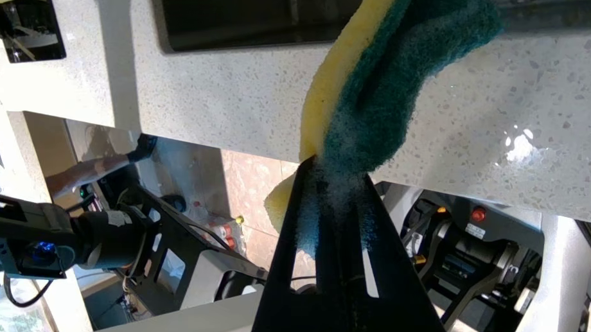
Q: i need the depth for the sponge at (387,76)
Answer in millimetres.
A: 108 mm
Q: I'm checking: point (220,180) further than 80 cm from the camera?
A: Yes
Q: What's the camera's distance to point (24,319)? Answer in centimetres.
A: 139.2 cm
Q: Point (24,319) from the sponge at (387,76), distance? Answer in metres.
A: 1.700 m
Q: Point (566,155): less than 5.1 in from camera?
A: No
